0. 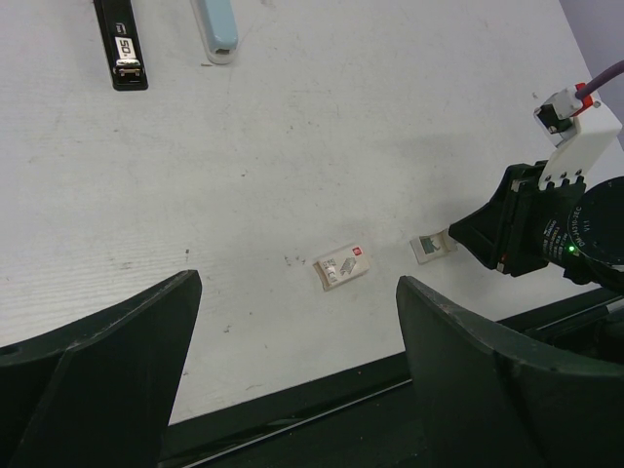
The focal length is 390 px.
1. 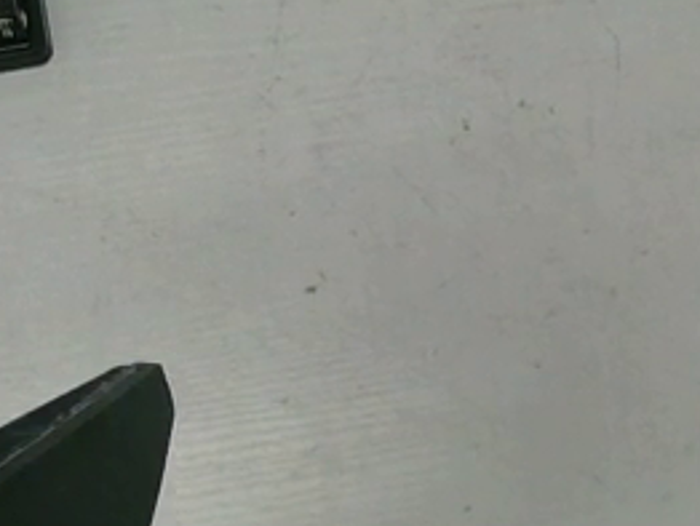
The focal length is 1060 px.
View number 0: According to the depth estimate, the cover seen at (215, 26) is 38.8 cm from the camera.
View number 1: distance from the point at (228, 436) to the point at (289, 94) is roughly 12.7 cm
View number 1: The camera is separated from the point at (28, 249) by 37.3 cm.
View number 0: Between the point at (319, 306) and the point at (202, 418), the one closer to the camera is the point at (202, 418).
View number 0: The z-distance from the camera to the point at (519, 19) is 66.4 cm.
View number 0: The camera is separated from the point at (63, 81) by 35.2 cm.
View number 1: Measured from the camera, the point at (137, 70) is 39.4 cm away.
